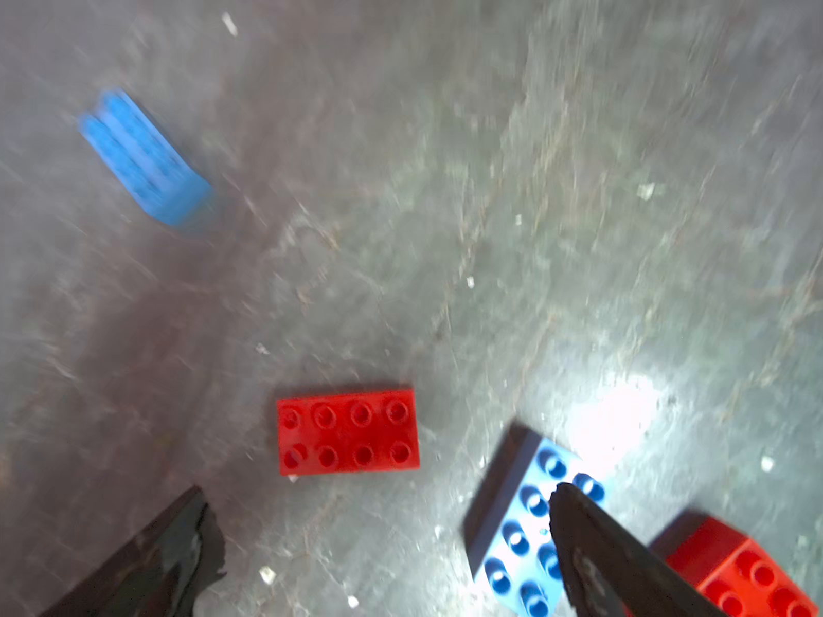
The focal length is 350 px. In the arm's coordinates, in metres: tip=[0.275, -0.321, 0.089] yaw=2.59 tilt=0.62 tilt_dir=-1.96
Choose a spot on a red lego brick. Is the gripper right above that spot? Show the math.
Red lego brick: at (344, 433)
Spot straight below the gripper: (395, 449)
Gap right in the image ~ -0.023 m
Gap up in the image ~ 0.005 m
Image right, in the arm's axes = (cos(yaw), sin(yaw)) = (cos(2.59), sin(2.59)) = (-0.852, 0.524)
Image up, in the arm's axes = (-sin(yaw), cos(yaw)) = (-0.524, -0.852)
Move = gap right * image right + gap up * image up = -0.023 * (-0.852, 0.524) + 0.005 * (-0.524, -0.852) = (0.017, -0.016) m
Goal = tip + move = (0.275, -0.321) + (0.017, -0.016) = (0.292, -0.337) m
Distance to move = sqrt(0.017**2 + (-0.016)**2) = 0.023 m
Lined up (within 0.02 m)? 0.023 >= 0.02, so no
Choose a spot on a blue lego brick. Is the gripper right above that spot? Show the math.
Blue lego brick: at (162, 183)
Spot straight below the gripper: (395, 449)
Gap right in the image ~ -0.117 m
Gap up in the image ~ 0.120 m
Image right, in the arm's axes = (cos(yaw), sin(yaw)) = (cos(2.59), sin(2.59)) = (-0.852, 0.524)
Image up, in the arm's axes = (-sin(yaw), cos(yaw)) = (-0.524, -0.852)
Move = gap right * image right + gap up * image up = -0.117 * (-0.852, 0.524) + 0.120 * (-0.524, -0.852) = (0.037, -0.164) m
Goal = tip + move = (0.275, -0.321) + (0.037, -0.164) = (0.312, -0.485) m
Distance to move = sqrt(0.037**2 + (-0.164)**2) = 0.168 m
Lined up (within 0.02 m)? 0.168 >= 0.02, so no
